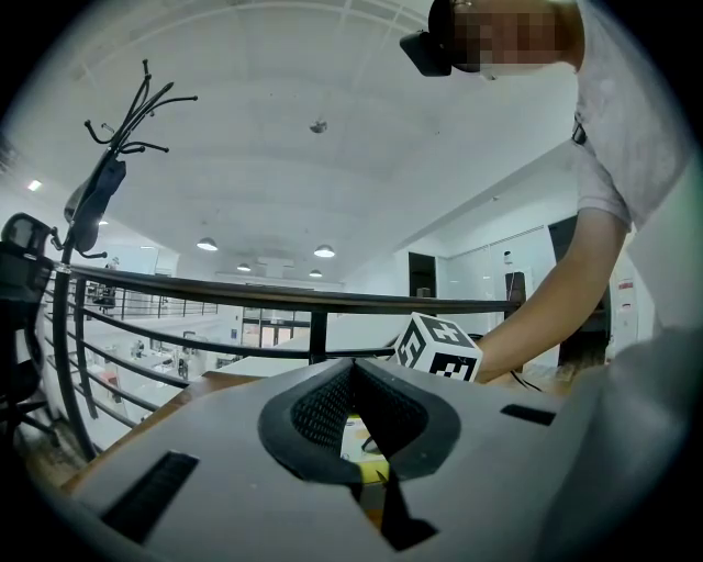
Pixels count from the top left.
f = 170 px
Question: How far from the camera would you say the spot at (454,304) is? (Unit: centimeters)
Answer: approx. 77.0 cm

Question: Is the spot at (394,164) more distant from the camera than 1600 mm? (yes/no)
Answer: yes

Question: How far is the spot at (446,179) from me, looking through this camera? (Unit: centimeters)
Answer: approx. 234.3 cm

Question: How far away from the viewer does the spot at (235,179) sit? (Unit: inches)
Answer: approx. 130.3 in

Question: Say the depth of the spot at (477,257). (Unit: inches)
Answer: approx. 158.6 in

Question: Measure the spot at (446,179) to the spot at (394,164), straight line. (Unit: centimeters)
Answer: approx. 140.8 cm

